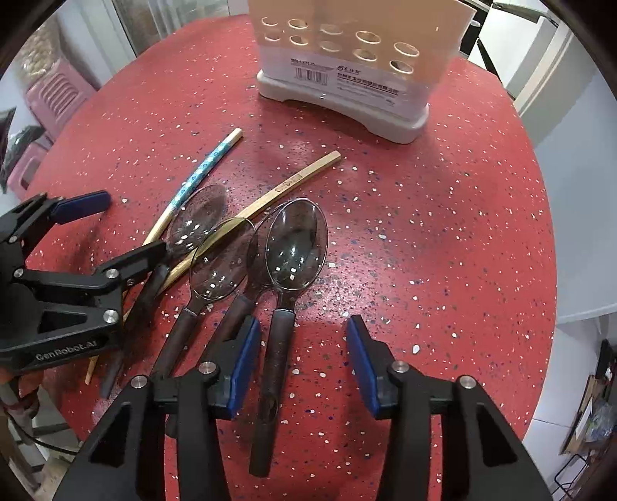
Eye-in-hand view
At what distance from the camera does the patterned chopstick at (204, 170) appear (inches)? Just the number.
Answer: 6.0
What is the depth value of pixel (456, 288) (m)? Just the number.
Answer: 0.131
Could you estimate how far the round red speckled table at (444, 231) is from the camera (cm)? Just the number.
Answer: 14.2
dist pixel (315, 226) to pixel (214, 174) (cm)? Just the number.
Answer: 8.6
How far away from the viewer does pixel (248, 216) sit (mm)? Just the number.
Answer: 139
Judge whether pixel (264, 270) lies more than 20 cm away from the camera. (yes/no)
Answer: No.
